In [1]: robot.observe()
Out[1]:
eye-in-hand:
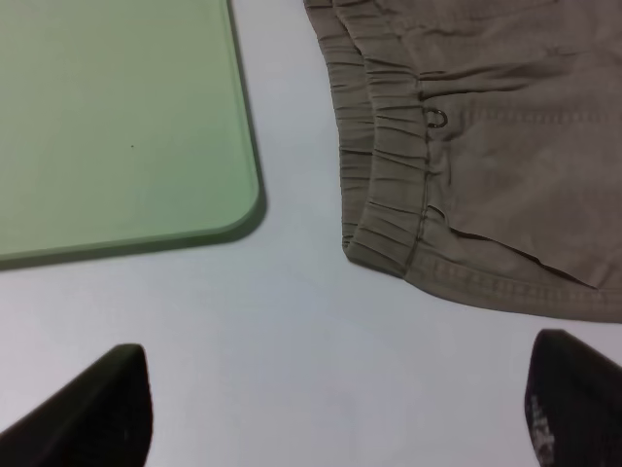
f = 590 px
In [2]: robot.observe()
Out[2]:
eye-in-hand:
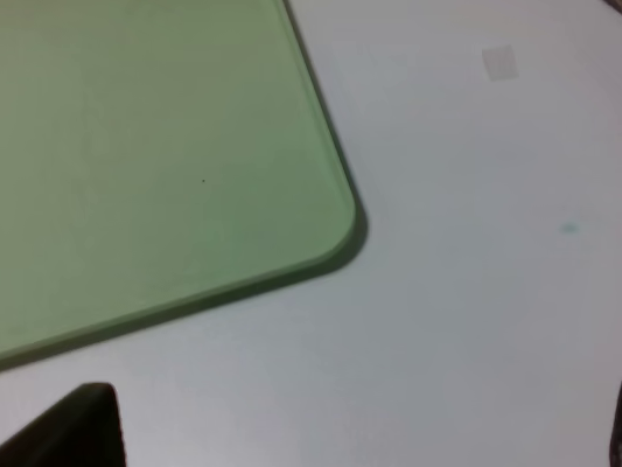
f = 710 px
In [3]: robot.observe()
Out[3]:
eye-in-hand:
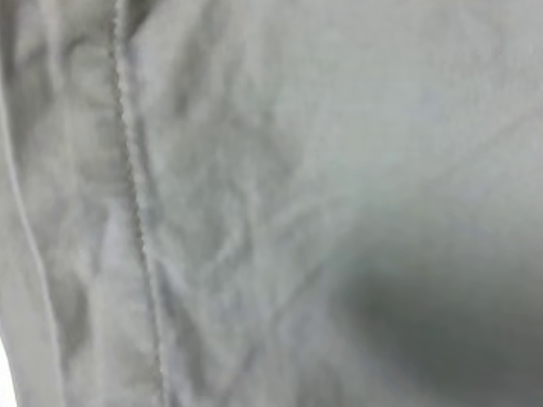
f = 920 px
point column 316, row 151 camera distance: 18.7 centimetres
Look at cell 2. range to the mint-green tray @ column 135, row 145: 46.5 centimetres
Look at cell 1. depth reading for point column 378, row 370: 35.4 centimetres
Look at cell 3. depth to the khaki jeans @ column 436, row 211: 18.4 centimetres
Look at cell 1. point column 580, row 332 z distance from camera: 37.5 centimetres
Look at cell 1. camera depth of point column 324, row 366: 35.3 centimetres
